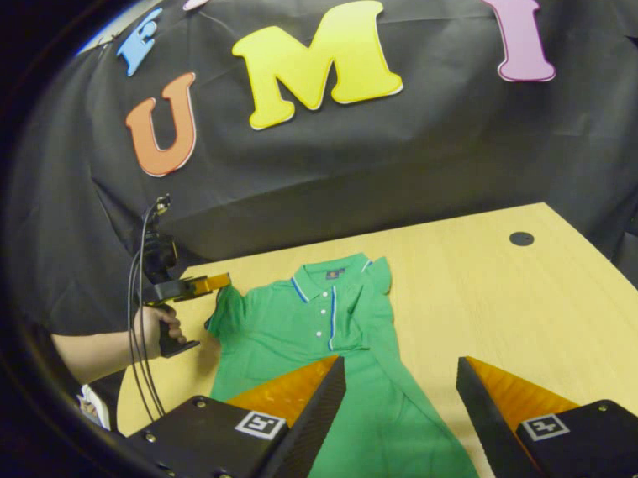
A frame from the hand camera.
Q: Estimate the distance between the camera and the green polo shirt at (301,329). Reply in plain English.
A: The photo places the green polo shirt at (301,329) at a depth of 43.0 cm.
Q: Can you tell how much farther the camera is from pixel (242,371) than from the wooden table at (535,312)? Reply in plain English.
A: Along the optical axis, pixel (242,371) is offset behind the wooden table at (535,312) by 10.1 cm.
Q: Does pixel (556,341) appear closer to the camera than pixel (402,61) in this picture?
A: Yes
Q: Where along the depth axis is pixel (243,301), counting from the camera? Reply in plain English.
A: The camera is separated from pixel (243,301) by 57.3 cm.
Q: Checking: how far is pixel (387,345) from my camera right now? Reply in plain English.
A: The distance from the camera to pixel (387,345) comes out to 34.7 cm.
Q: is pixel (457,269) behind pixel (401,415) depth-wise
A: Yes
